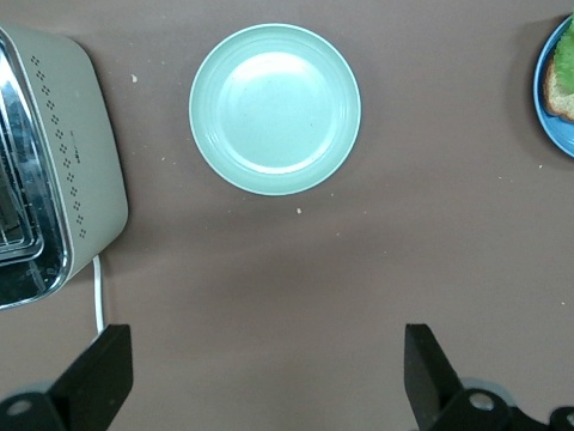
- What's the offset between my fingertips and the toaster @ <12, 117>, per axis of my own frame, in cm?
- Left: 22.1cm; up: 7.6cm; forward: 21.3cm.
